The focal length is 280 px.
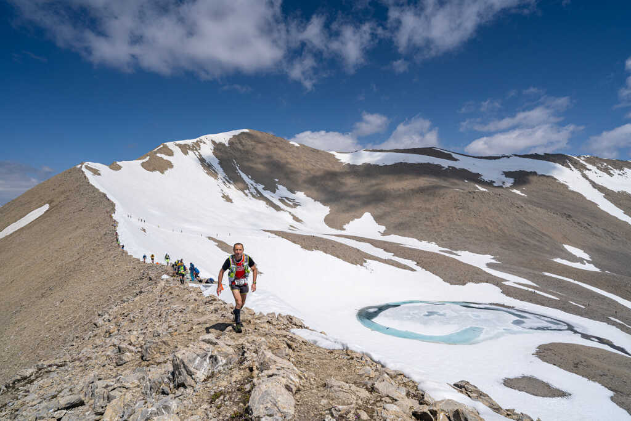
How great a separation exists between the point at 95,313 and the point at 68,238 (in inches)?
687

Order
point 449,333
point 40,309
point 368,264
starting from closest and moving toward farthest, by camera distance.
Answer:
point 40,309 < point 449,333 < point 368,264

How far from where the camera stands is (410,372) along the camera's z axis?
7.34 metres

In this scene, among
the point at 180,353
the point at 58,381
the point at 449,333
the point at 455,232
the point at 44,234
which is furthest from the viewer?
the point at 455,232

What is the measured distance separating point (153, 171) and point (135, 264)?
5686cm

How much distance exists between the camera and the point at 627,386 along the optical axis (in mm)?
17562

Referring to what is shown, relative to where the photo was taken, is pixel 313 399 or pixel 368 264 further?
pixel 368 264

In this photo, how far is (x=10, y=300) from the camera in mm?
20375

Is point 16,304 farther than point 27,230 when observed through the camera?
No

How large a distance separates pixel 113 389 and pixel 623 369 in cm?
3051

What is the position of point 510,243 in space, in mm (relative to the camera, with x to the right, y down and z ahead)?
(42697, 7150, 62219)

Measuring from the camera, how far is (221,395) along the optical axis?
17.5ft

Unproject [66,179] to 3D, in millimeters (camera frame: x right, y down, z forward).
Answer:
(-41037, -5187, 46906)

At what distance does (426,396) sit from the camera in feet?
20.1

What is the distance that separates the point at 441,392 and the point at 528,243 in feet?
231

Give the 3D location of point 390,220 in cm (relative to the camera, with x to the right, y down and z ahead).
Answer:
(2040, 283, 7681)

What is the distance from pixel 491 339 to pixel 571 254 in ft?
176

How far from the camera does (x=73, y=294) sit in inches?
672

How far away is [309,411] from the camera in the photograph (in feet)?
15.6

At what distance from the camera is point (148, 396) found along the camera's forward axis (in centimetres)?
589

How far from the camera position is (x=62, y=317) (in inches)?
603

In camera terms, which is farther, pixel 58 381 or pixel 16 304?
pixel 16 304

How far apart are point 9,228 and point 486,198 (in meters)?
95.5
